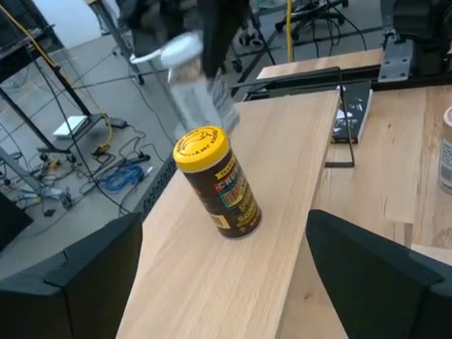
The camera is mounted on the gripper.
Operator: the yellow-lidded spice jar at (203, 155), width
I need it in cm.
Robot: That'd be about 4.4 centimetres.
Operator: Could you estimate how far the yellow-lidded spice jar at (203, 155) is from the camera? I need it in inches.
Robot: Somewhere near 9.6 inches.
